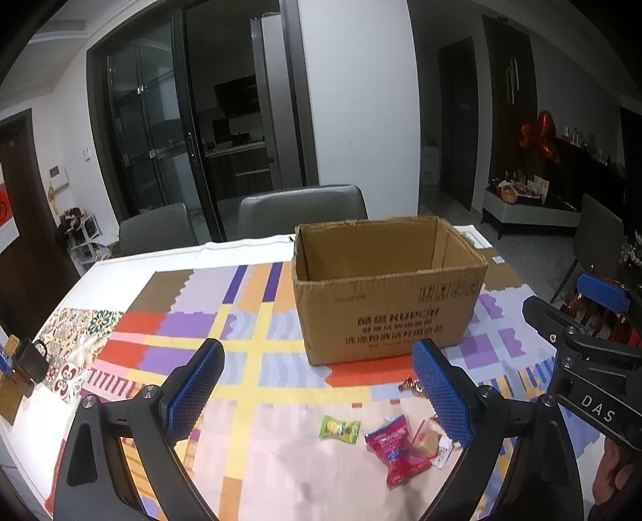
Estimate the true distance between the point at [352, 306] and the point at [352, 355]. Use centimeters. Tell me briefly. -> Just about 9.4 cm.
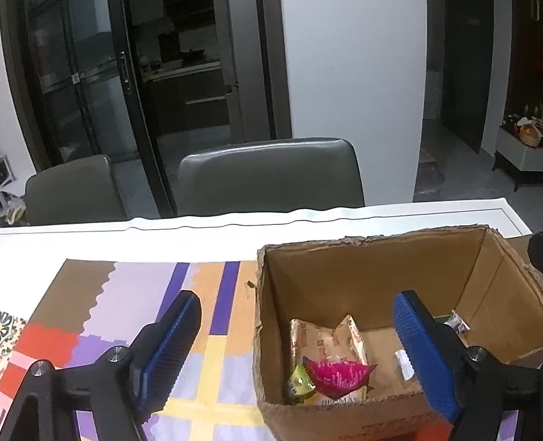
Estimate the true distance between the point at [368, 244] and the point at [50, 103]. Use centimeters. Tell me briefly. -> Just about 188.9 cm.
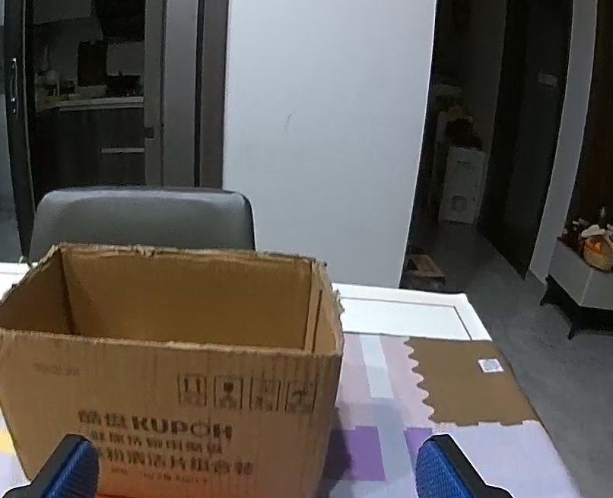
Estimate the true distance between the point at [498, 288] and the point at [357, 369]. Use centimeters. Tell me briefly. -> Just about 230.7 cm.
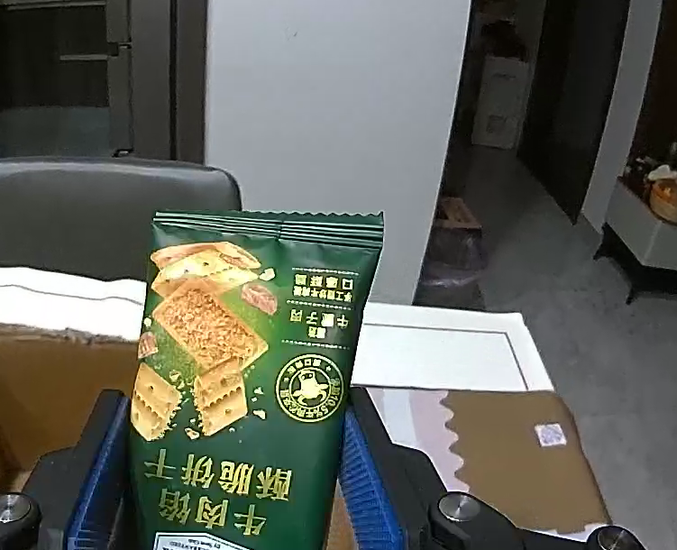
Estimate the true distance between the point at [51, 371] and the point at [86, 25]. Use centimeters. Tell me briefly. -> Just about 327.6 cm.
